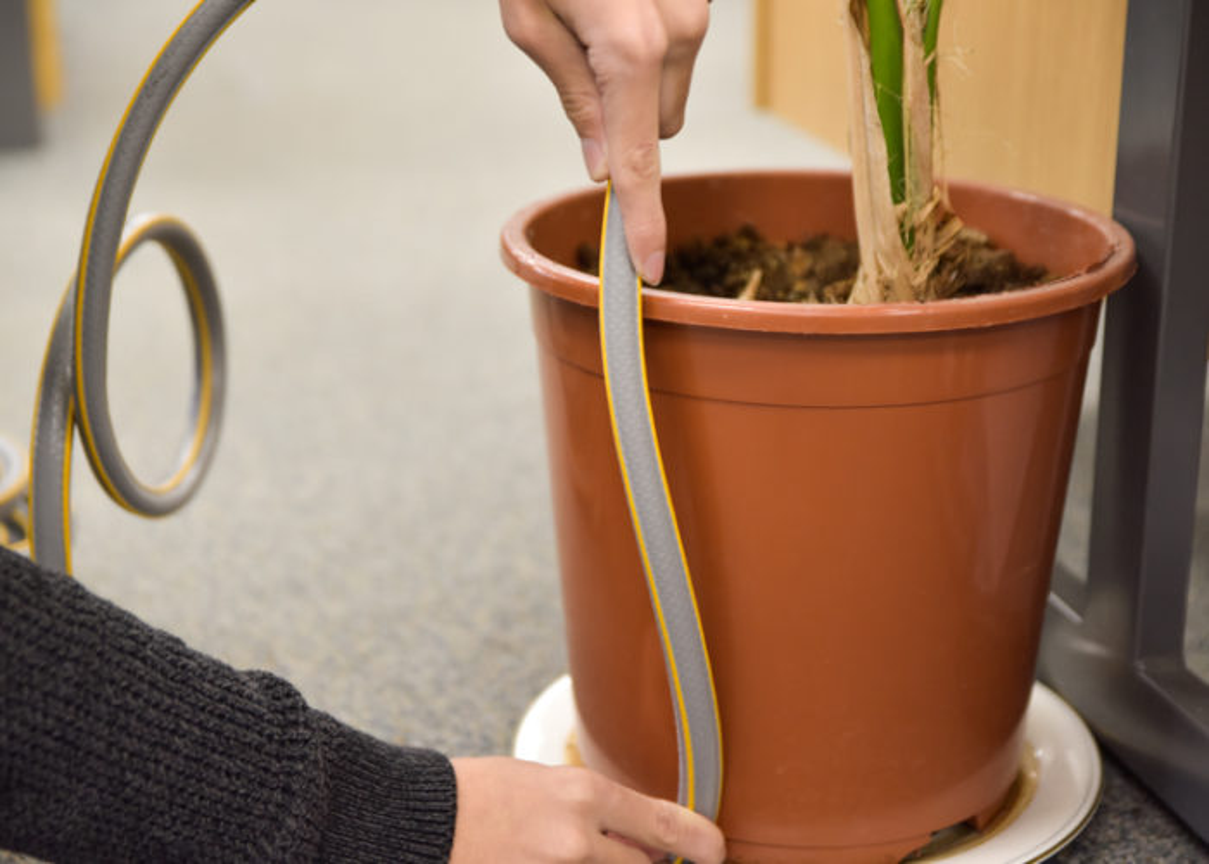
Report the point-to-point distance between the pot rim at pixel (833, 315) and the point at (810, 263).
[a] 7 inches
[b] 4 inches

[a] 7 inches

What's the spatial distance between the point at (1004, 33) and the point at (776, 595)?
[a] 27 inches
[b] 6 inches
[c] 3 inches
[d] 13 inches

[d] 13 inches

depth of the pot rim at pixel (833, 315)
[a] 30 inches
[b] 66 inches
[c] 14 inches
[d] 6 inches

[a] 30 inches

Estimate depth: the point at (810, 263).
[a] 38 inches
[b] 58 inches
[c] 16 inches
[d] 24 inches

[a] 38 inches

